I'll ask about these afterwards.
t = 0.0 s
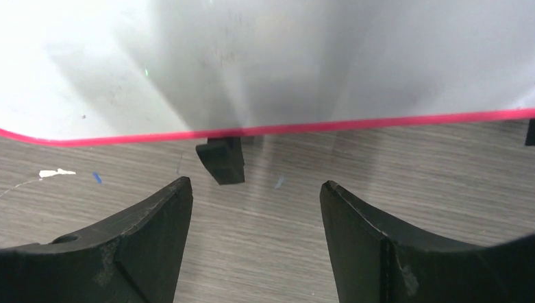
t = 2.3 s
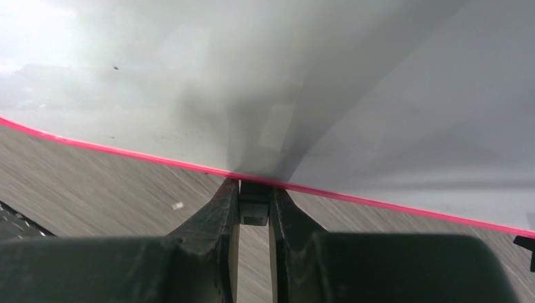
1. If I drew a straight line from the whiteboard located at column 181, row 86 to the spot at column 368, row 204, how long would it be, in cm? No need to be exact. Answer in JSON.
{"estimate_cm": 12}
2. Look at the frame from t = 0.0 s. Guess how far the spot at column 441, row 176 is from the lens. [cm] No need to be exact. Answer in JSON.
{"estimate_cm": 16}
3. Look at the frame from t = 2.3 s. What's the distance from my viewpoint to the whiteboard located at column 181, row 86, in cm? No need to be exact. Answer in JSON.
{"estimate_cm": 15}
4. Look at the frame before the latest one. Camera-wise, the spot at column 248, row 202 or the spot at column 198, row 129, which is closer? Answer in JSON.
{"estimate": "spot at column 198, row 129"}
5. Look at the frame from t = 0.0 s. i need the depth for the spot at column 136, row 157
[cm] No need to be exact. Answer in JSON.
{"estimate_cm": 17}
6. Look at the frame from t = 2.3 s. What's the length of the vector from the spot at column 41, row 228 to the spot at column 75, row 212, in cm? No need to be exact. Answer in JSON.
{"estimate_cm": 4}
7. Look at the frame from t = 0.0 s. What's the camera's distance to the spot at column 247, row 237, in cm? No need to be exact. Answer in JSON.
{"estimate_cm": 19}
